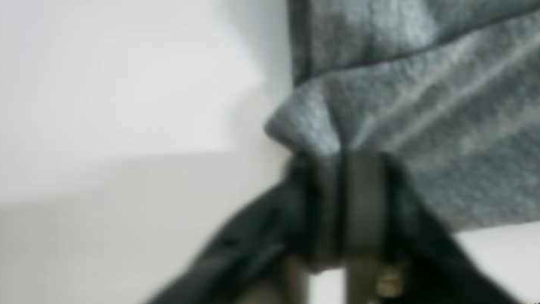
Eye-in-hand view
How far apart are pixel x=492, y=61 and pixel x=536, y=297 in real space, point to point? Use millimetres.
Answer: About 84 millimetres.
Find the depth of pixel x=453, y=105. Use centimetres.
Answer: About 10.8 centimetres.
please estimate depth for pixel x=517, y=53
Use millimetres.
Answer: About 107 millimetres.
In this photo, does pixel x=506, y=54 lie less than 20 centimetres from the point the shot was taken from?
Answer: Yep.
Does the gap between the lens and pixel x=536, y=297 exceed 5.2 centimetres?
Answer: Yep.
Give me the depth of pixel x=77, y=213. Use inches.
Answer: About 5.5 inches.
